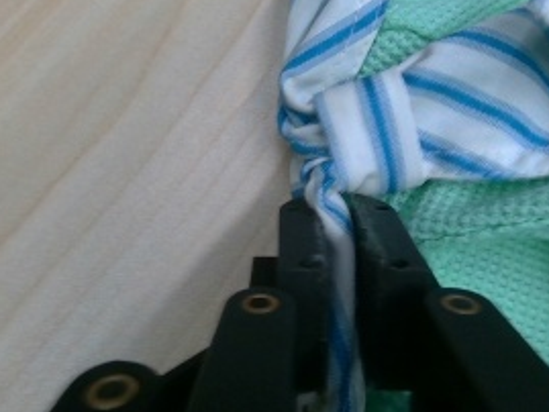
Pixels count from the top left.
How far does the spot at pixel [21, 311] sit from the spot at pixel [58, 255], in centimetres?
1.5cm.
Which is the far one, the spot at pixel [488, 39] or the spot at pixel [13, 78]?
The spot at pixel [13, 78].
Next, the distance between the spot at pixel [423, 202] and the spot at pixel [172, 280]. Report lengths in centimetres.
6.3cm.
Let me know whether the spot at pixel [123, 335] is farther from the camera than 20cm. Yes or no?
No.
How far are the spot at pixel [123, 335] and the spot at pixel [13, 78] from each other, in centimetres?
7.8cm.
Tell me the distance from the camera to the spot at pixel [21, 311]. Report lengths in centimetres.
10.9cm.
